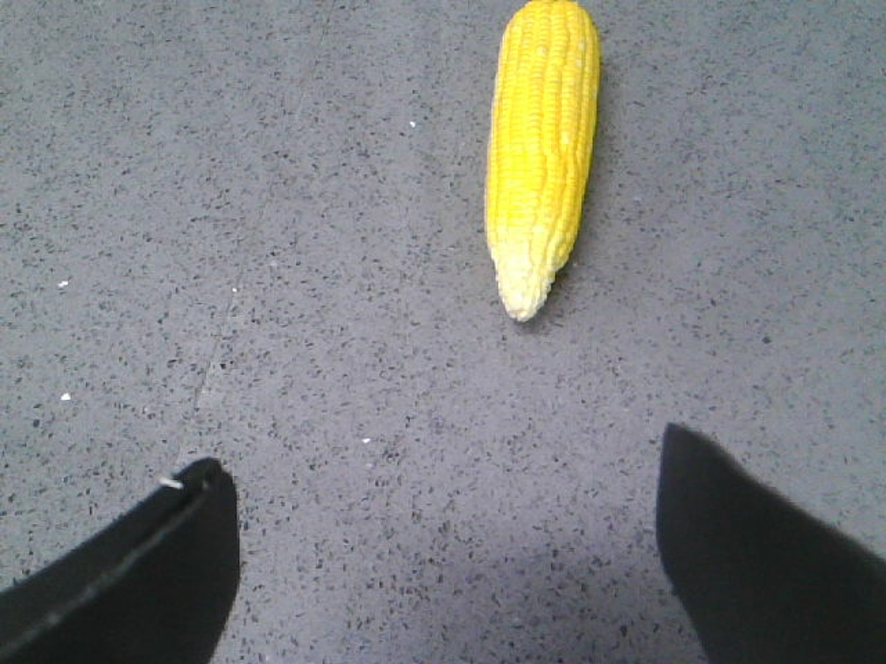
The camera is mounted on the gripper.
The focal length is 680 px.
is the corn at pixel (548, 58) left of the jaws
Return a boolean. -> false
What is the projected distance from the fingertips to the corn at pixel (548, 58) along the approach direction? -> Approximately 9.9 in.
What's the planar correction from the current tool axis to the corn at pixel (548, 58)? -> 1.9 in right and 2.8 in up.
